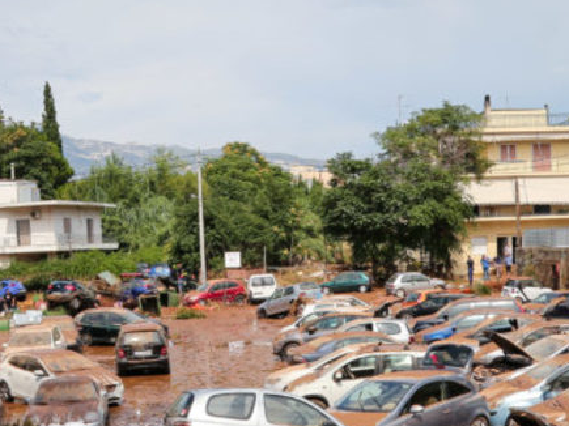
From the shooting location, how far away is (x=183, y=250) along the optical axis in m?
70.5

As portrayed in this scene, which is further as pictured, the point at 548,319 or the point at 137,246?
the point at 137,246

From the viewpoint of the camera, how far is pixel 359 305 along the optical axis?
43400mm

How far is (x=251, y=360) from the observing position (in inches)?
1400

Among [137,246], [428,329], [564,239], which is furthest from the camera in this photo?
[137,246]

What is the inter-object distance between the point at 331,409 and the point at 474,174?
56616 millimetres

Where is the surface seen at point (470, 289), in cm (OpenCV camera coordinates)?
(952, 398, 5592)

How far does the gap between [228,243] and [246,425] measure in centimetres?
5867

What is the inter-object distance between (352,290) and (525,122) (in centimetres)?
2470

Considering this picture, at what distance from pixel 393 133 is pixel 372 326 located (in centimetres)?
3510

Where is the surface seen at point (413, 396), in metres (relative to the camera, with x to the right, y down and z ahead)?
(2.21, 3.15, 18.37)

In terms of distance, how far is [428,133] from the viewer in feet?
234

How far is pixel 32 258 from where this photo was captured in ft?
238

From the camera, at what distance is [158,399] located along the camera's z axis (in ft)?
91.4

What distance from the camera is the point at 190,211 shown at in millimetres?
71011

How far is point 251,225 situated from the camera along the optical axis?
76.1 m

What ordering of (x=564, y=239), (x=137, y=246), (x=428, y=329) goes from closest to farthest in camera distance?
(x=428, y=329) < (x=564, y=239) < (x=137, y=246)

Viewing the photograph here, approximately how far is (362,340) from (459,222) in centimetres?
3710

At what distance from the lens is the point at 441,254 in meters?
65.9

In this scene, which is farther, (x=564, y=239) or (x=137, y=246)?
(x=137, y=246)

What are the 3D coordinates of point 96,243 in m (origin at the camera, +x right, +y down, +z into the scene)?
(-13.65, 2.24, 77.75)

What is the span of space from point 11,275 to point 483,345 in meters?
42.5
